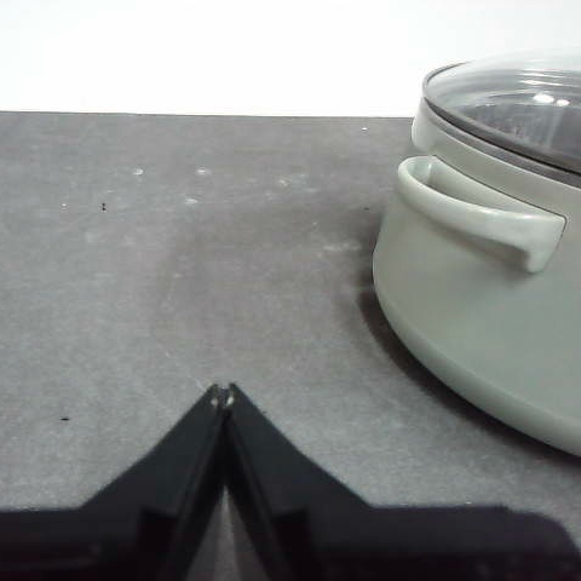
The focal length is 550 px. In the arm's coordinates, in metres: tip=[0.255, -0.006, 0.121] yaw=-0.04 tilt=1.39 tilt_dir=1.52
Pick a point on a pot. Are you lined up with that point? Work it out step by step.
Pot: at (494, 292)
Going straight down, the gripper lands: below the image
Gap right in the image ≈ 0.117 m
Gap up in the image ≈ 0.101 m
Image right, in the arm's axes = (cos(yaw), sin(yaw)) = (cos(-0.04), sin(-0.04)) = (0.999, -0.040)
Image up, in the arm's axes = (-sin(yaw), cos(yaw)) = (0.040, 0.999)
Move = gap right × image right + gap up × image up = 0.117 × (0.999, -0.040) + 0.101 × (0.040, 0.999) = (0.121, 0.096) m
New position = tip + move = (0.255, -0.006) + (0.121, 0.096) = (0.376, 0.090) m
Distance to move = √(0.121² + 0.096²) = 0.154 m
Lined up (within 0.02 m)? 0.154 ≥ 0.02, so no
